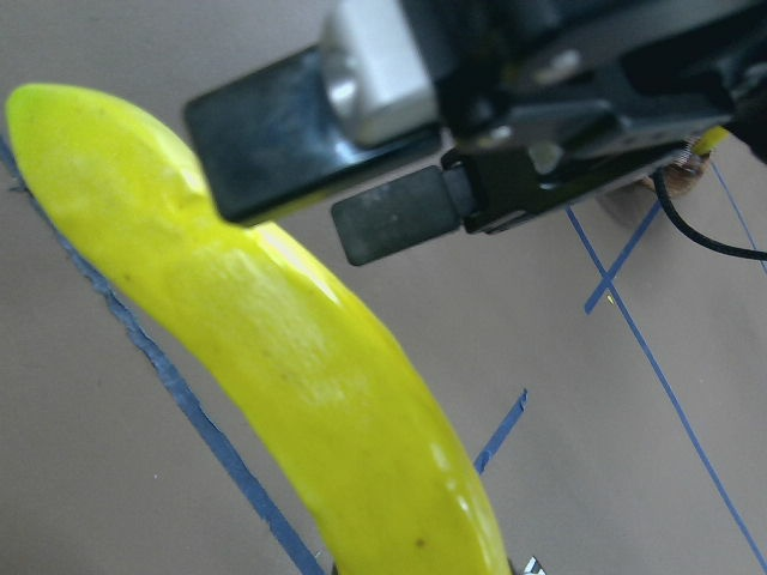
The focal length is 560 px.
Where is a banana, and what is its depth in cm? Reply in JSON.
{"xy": [301, 361], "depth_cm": 12.5}
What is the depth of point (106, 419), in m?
0.26
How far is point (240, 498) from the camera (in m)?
0.28
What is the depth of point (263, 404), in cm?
12.8
